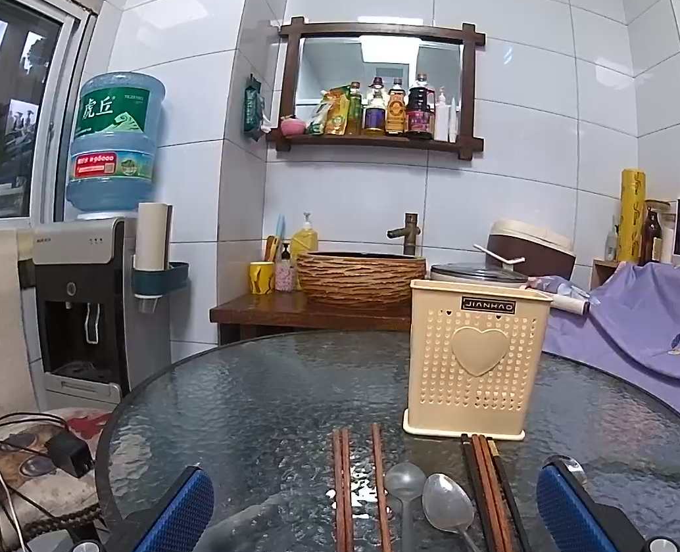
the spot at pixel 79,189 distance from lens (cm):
91
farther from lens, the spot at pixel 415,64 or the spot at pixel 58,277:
spot at pixel 415,64
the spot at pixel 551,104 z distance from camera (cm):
135
